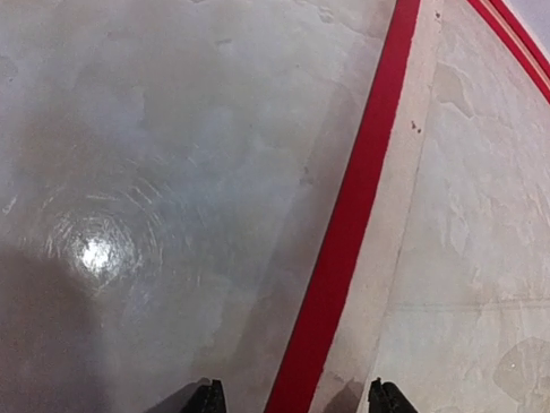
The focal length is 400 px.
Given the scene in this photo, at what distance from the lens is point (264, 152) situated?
0.404ft

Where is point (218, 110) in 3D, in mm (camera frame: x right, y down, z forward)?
(-17, -29, 118)

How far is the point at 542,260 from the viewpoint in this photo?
20.8 cm

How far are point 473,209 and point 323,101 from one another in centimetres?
9.4

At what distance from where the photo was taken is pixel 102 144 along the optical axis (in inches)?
3.89

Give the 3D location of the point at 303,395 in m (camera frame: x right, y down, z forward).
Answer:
(0.008, 0.051, 0.100)

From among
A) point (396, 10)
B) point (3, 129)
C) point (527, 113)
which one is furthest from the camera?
point (527, 113)

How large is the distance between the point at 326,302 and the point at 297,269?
0.045 feet

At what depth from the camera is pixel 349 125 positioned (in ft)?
0.47

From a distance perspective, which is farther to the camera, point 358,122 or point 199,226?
point 358,122

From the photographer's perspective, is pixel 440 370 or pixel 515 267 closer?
pixel 440 370

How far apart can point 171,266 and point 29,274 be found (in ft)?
0.12

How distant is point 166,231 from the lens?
0.10 metres

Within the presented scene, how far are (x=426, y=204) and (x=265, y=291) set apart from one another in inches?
3.24

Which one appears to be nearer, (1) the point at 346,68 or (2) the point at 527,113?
(1) the point at 346,68

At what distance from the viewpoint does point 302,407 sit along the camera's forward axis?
0.324ft

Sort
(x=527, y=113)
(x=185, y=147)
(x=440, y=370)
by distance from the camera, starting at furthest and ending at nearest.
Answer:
(x=527, y=113)
(x=440, y=370)
(x=185, y=147)

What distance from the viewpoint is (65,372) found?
0.269 feet

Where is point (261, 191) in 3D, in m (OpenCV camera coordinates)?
(-0.004, -0.004, 0.120)

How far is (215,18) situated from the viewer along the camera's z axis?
0.12m

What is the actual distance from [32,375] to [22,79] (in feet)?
0.25

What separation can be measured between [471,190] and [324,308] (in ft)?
0.36

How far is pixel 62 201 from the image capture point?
3.57 inches
